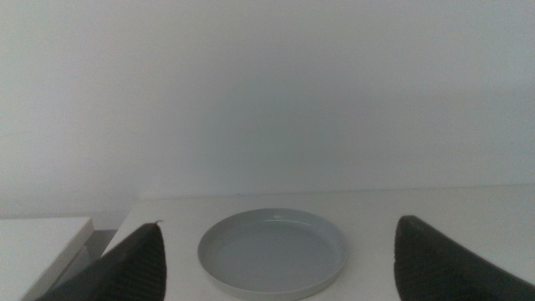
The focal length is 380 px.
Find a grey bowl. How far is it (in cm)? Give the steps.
Position in the image: (272, 252)
Edges: (198, 254), (348, 254)
Apparent size = 348 - 198 = 150 px
Physical size: about 18.1 cm
Distance = focal length * physical size / apparent size = 380 * 18.1 / 150 = 45.9 cm
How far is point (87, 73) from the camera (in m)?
0.577
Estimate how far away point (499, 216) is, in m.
0.558
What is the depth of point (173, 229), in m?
0.550
